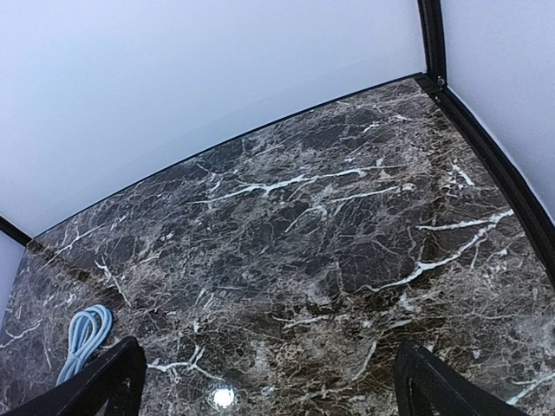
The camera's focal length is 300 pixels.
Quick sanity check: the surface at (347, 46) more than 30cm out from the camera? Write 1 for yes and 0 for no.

1

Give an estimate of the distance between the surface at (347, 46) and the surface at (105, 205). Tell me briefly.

The direct distance between the surface at (347, 46) and the surface at (105, 205) works out to 58.2cm.

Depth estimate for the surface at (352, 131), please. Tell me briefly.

The distance from the camera to the surface at (352, 131) is 41.8cm.

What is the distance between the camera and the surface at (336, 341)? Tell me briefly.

From where the picture was taken, the surface at (336, 341) is about 26.2cm away.

